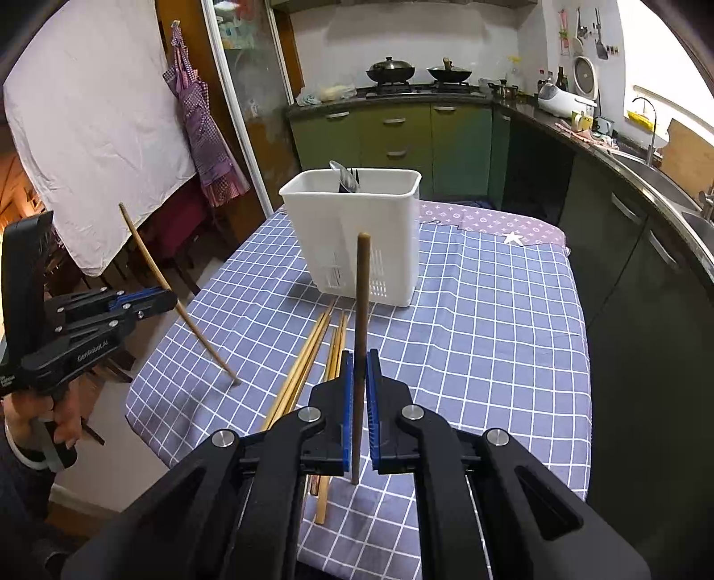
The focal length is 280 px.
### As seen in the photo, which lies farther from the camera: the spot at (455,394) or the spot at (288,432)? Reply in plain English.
Given the spot at (455,394) and the spot at (288,432), the farther one from the lens is the spot at (455,394).

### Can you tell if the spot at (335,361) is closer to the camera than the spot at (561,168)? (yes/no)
Yes

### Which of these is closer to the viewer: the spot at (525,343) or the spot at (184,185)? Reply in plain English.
Between the spot at (525,343) and the spot at (184,185), the one more in the foreground is the spot at (525,343).

